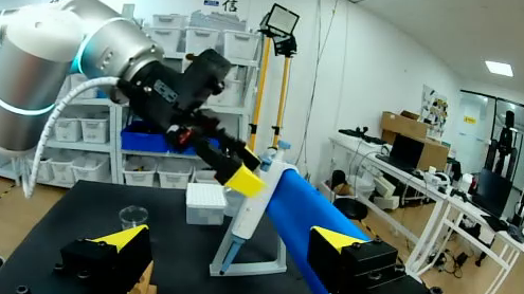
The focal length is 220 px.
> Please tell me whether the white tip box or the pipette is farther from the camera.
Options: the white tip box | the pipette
the white tip box
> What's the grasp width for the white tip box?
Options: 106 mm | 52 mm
106 mm
